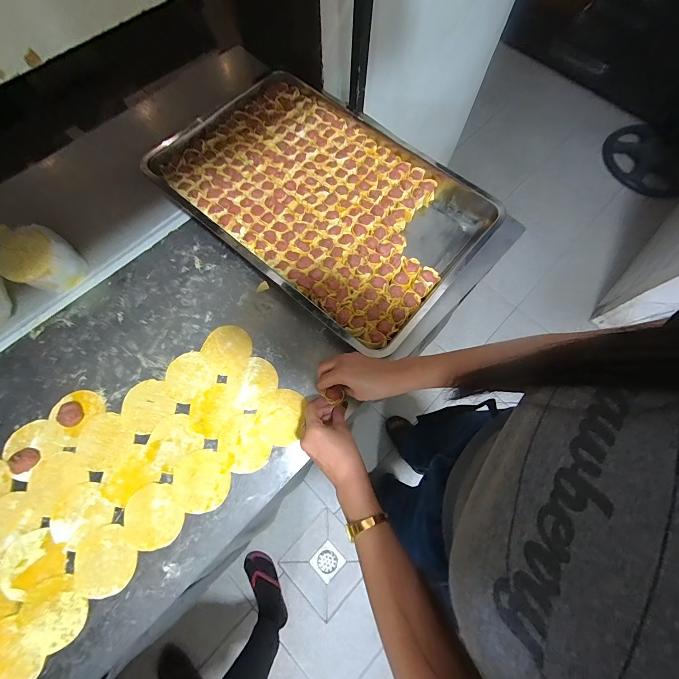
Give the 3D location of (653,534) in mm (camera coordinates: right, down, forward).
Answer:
(141, 88, 141)

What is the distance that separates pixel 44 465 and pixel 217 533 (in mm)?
278

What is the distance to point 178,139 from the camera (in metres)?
0.618

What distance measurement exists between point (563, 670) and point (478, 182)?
6.439 ft

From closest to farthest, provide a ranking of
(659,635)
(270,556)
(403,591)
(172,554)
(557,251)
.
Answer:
(659,635) < (403,591) < (172,554) < (270,556) < (557,251)

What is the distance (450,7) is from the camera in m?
0.838

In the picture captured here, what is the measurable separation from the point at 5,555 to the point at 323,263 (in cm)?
61.4

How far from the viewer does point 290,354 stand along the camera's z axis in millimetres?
527

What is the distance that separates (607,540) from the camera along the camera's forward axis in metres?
0.150

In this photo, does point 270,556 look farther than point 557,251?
No

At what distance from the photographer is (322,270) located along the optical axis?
541 millimetres

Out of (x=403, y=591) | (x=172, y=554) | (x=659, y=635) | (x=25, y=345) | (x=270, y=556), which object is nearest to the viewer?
(x=659, y=635)

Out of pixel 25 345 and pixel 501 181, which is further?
pixel 501 181

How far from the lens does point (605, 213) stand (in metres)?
1.690

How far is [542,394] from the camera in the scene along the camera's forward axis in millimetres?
220

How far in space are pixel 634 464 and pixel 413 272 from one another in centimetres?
42.4

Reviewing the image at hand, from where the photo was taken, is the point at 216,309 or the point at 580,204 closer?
the point at 216,309

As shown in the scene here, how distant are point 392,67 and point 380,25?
0.152 m

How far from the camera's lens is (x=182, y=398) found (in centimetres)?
50.2

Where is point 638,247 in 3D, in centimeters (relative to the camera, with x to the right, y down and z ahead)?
(151.8, -46.5, 160.0)

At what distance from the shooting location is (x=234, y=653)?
105.1cm

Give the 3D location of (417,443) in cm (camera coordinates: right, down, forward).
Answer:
(29.8, 39.7, 120.4)

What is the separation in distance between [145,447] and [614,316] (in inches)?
63.71
